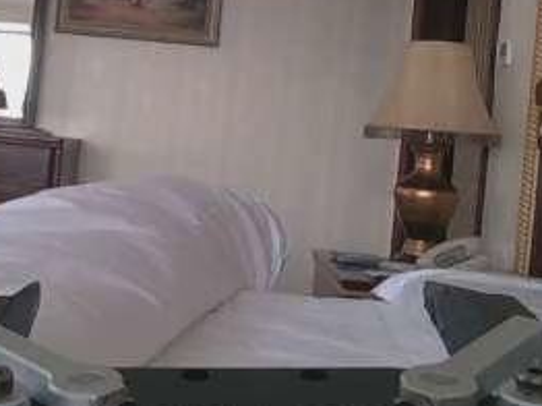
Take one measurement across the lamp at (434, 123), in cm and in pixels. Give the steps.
True size ≈ 55.7 cm
Edge pixels: (396, 205), (469, 50)
Size in the image = √((469 - 396)² + (205 - 50)²) = 171 px
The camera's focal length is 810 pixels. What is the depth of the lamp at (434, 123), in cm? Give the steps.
Depth = focal length × true size / size in the image = 810 × 55.7 / 171 = 263.8 cm
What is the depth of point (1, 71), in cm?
394.1
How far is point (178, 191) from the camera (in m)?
1.735
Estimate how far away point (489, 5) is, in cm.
283.9
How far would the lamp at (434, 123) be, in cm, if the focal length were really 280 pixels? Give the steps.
Depth = focal length × true size / size in the image = 280 × 55.7 / 171 = 91.2 cm
